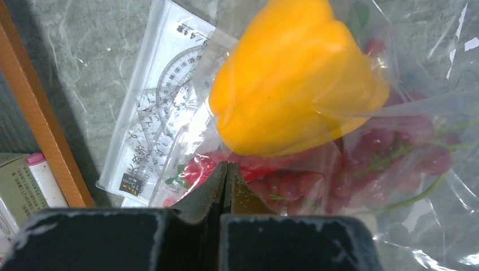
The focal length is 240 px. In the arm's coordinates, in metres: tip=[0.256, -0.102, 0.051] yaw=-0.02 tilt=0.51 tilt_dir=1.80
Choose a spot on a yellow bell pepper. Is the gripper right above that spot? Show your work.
Yellow bell pepper: pixel (296, 84)
Spot straight below the gripper: (239, 136)
Offset right in the image ≈ 0.034 m
Offset up in the image ≈ 0.056 m
Image right, in the arm's axes = (cos(yaw), sin(yaw)) = (cos(-0.02), sin(-0.02)) = (1.000, -0.020)
Image up, in the arm's axes = (-sin(yaw), cos(yaw)) = (0.020, 1.000)
Move = offset right × image right + offset up × image up = 0.034 × (1.000, -0.020) + 0.056 × (0.020, 1.000) = (0.035, 0.055) m
Goal = tip + move = (0.256, -0.102) + (0.035, 0.055) = (0.291, -0.047) m
Length of the move = √(0.035² + 0.055²) = 0.065 m
Lined up (within 0.02 m)? 0.065 ≥ 0.02, so no
